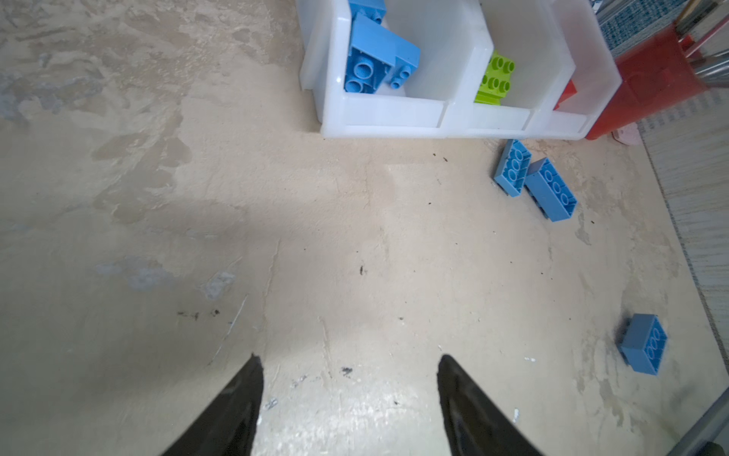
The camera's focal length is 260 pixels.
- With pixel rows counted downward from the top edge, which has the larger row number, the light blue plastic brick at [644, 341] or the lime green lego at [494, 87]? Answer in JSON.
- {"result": "the light blue plastic brick"}
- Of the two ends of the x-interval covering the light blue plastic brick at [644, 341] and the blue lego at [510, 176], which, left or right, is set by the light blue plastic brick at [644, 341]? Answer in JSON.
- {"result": "right"}
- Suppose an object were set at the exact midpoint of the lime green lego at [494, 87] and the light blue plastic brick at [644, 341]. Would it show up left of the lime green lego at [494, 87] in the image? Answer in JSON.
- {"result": "no"}
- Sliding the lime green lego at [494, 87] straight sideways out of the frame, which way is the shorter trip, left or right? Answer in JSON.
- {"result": "right"}
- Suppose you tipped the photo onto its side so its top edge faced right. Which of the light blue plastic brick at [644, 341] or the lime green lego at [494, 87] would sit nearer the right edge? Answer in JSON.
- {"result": "the lime green lego"}
